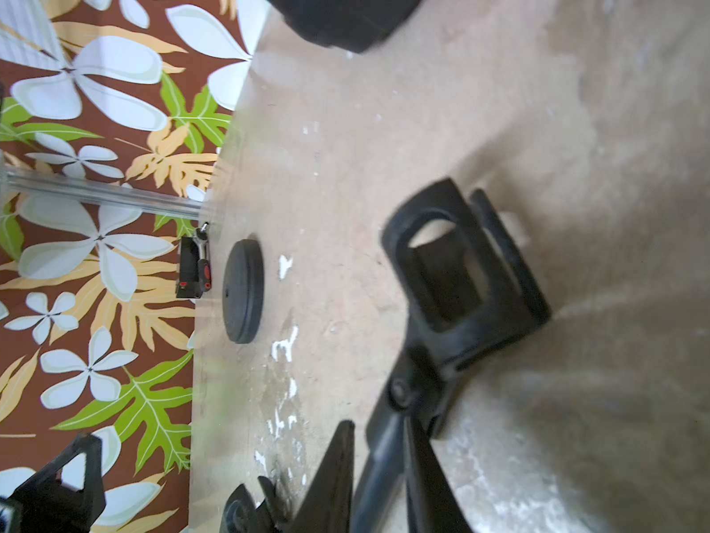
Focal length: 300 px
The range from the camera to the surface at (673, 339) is 0.07 meters.
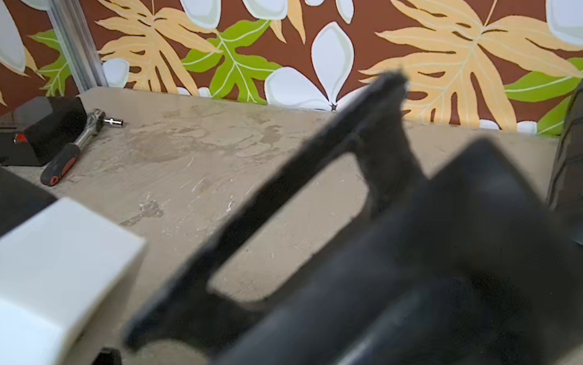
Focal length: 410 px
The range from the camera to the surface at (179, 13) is 0.66 meters.
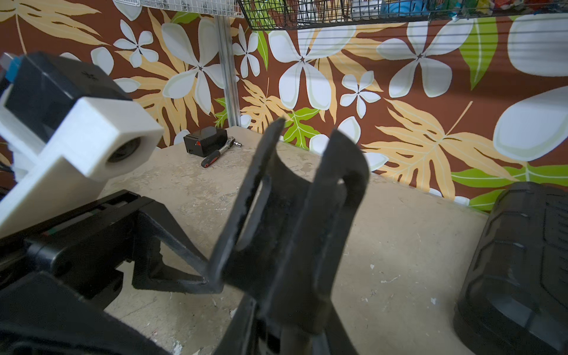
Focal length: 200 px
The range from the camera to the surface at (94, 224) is 0.12 meters.
